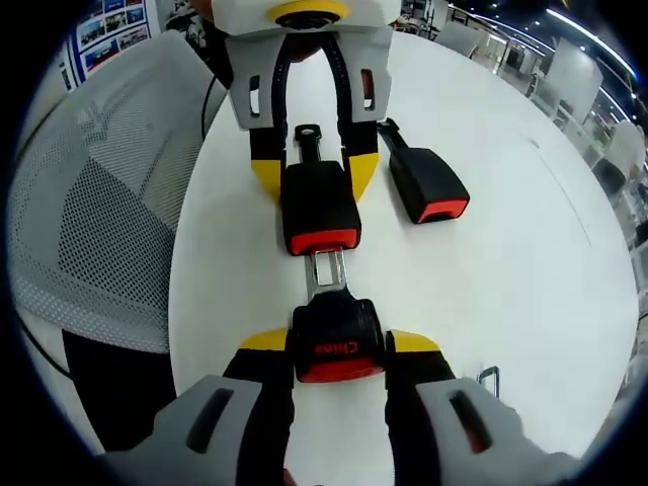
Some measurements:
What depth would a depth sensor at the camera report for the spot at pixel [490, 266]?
15.1 cm

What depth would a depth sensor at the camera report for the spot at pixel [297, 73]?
33.4 cm

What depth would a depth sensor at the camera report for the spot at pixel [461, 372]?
11.1 cm

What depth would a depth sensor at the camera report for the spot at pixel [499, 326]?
12.5 cm

